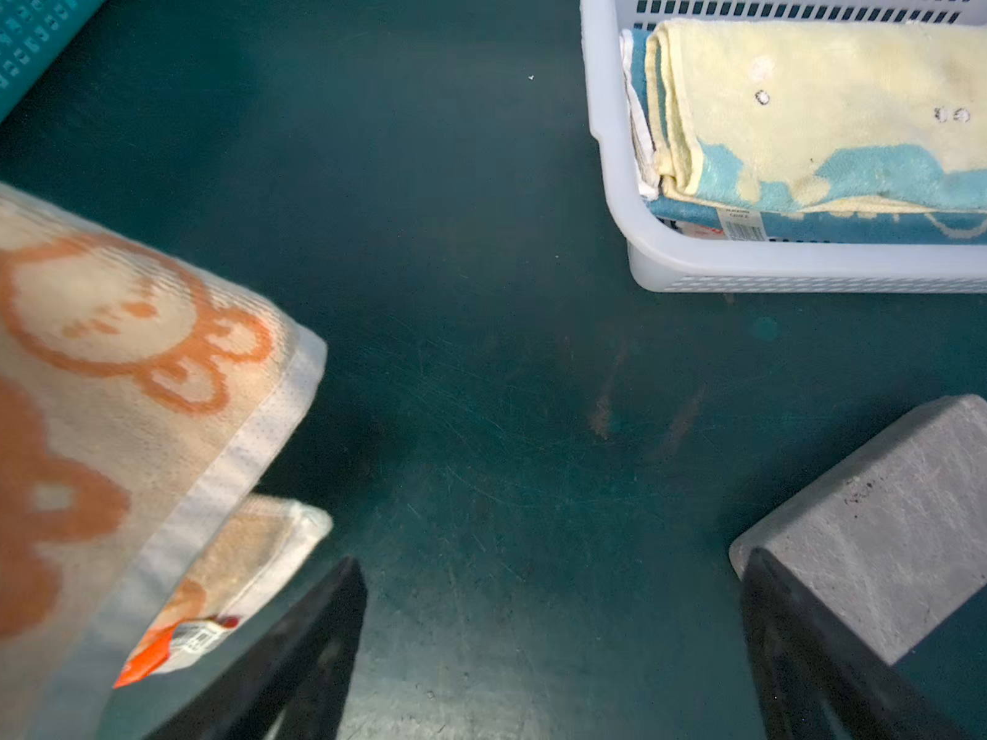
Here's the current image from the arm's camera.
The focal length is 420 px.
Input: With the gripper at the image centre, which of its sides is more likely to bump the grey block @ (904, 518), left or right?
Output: right
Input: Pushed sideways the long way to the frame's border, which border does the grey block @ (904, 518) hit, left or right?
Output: left
